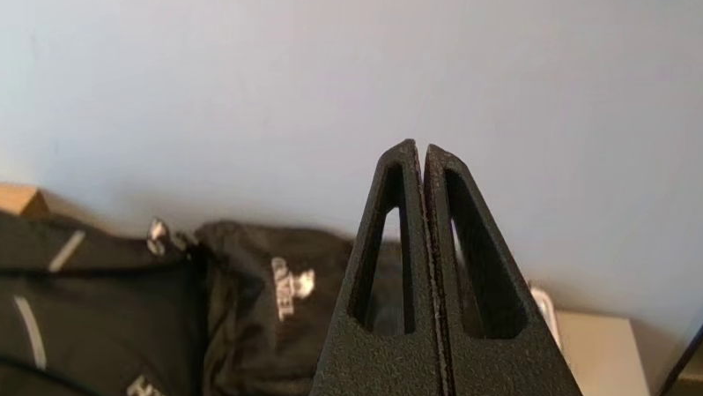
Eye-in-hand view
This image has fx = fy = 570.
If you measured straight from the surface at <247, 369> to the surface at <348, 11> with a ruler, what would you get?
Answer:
43.7 cm
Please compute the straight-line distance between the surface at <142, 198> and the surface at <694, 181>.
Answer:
75.0 cm
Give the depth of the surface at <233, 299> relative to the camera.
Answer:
76.6 cm
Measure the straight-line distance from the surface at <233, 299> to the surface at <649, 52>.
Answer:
58.4 cm
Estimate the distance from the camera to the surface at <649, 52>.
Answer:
58.9 cm
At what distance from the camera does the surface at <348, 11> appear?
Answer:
60.8 cm
